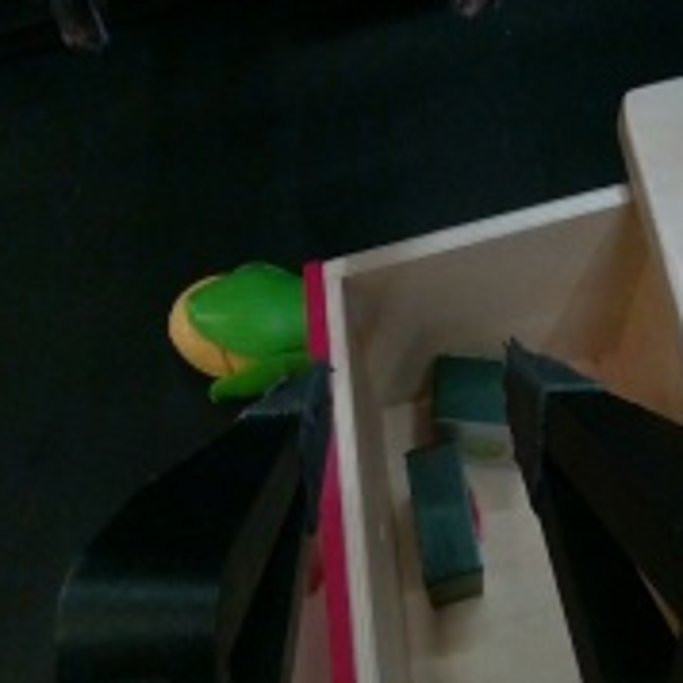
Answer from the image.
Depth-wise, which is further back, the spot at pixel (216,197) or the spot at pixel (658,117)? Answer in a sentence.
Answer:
Of the pair the spot at pixel (216,197) and the spot at pixel (658,117), the one farther out is the spot at pixel (216,197).
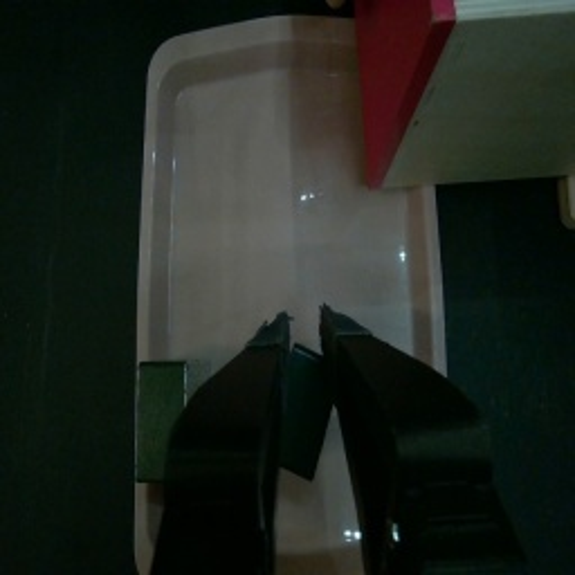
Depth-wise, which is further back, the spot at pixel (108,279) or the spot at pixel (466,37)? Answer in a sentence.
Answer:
Of the pair the spot at pixel (108,279) and the spot at pixel (466,37), the one farther out is the spot at pixel (108,279).
